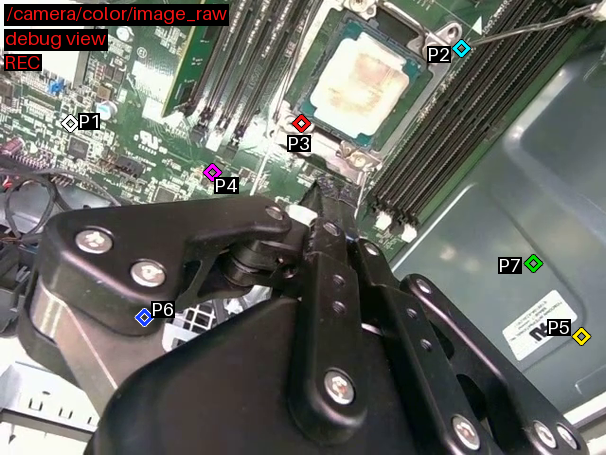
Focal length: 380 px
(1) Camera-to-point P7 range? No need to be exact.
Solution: I'd say 170mm.
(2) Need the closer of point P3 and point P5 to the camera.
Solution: Point P5 is closest.
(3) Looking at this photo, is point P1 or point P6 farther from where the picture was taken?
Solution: Point P1, I'd say.
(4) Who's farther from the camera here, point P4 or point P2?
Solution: Point P4 is further away.
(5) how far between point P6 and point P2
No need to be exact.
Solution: I get 200mm.
